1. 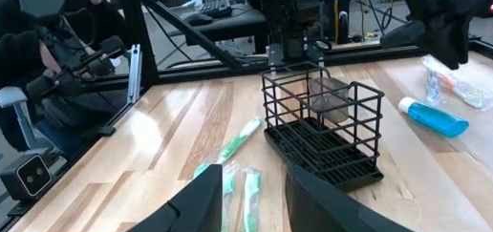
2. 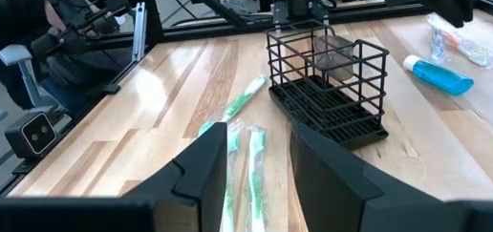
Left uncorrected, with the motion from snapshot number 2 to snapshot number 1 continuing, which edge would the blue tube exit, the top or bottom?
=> bottom
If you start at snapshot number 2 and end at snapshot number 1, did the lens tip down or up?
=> up
